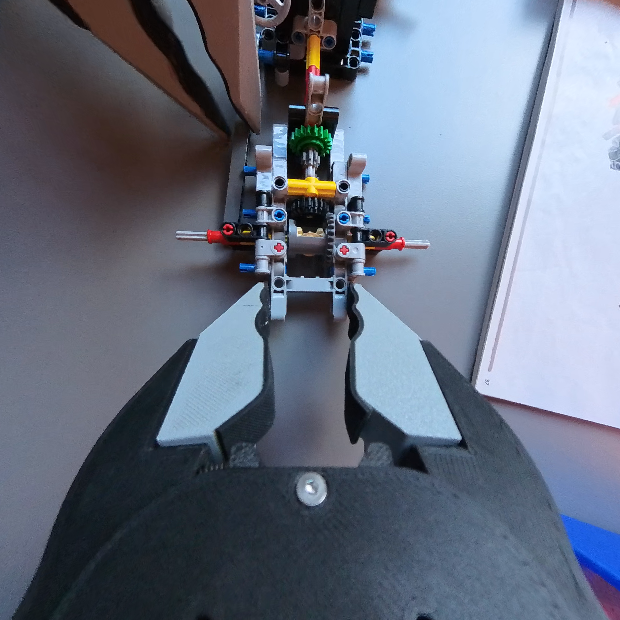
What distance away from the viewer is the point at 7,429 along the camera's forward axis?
14.7 cm

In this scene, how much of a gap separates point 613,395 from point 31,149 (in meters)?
0.37

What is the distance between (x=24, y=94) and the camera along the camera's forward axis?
0.15 meters

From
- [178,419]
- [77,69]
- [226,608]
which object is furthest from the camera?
[77,69]

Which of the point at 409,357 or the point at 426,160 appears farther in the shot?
the point at 426,160

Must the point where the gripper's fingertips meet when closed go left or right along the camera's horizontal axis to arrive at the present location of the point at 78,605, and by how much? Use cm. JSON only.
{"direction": "left", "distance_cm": 3.3}

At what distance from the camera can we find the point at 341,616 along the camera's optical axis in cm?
3.6

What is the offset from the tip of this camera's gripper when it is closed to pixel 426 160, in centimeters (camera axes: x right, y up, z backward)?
(7.1, 7.7, -0.6)

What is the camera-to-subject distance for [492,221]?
0.522 ft

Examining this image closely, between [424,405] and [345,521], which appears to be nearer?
[345,521]

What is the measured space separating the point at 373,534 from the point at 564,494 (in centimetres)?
19.3

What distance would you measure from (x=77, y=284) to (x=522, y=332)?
10.30 inches

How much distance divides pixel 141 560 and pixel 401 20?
0.857 feet

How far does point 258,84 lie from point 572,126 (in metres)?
0.18

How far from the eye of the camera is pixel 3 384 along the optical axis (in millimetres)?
147

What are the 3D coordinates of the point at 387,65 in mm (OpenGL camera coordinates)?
(47, 149, -159)

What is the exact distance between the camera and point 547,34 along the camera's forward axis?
0.16 metres

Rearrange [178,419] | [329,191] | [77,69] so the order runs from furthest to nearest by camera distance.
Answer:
[77,69] > [329,191] > [178,419]

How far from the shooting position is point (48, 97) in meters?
0.15

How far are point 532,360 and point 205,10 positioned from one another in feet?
0.75

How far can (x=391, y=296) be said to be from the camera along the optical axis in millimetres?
156

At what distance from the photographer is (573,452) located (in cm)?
15.5

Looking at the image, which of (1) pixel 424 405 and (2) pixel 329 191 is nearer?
(1) pixel 424 405

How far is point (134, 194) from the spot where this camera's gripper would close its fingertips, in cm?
11.6

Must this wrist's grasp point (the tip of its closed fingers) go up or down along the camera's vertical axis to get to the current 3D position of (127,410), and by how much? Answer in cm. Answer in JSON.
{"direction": "down", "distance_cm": 4.0}

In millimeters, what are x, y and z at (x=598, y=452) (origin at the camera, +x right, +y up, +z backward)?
(173, -85, -156)

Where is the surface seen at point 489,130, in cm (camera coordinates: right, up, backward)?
(11.0, 11.0, -16.0)
